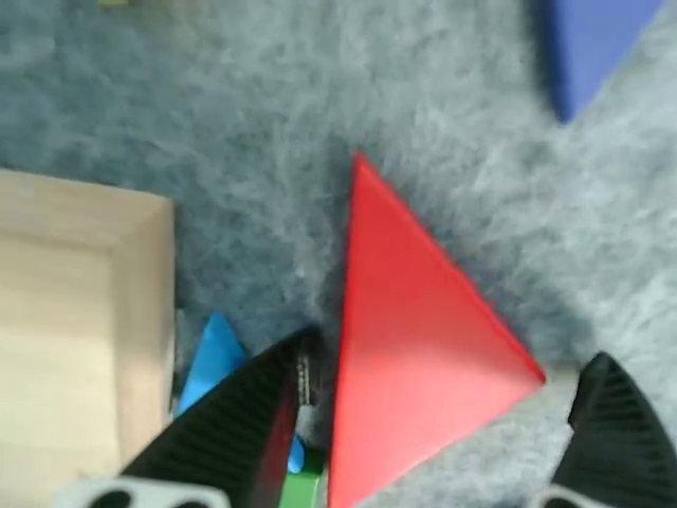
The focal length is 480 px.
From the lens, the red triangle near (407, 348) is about 0.105 m away.
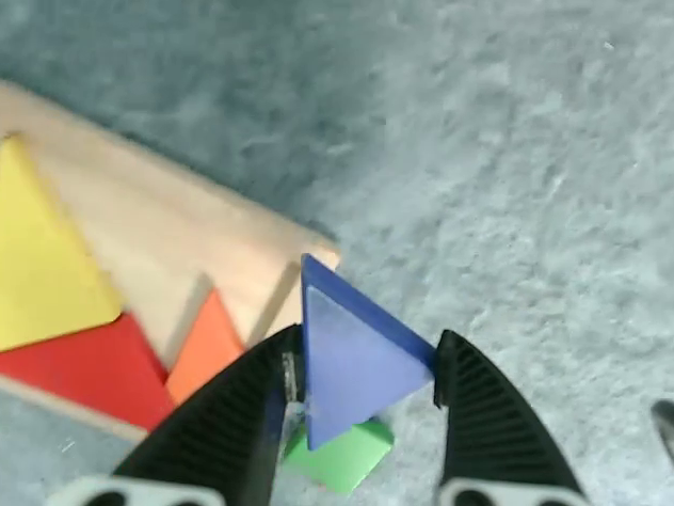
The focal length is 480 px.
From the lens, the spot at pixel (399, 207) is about 0.166 m away.
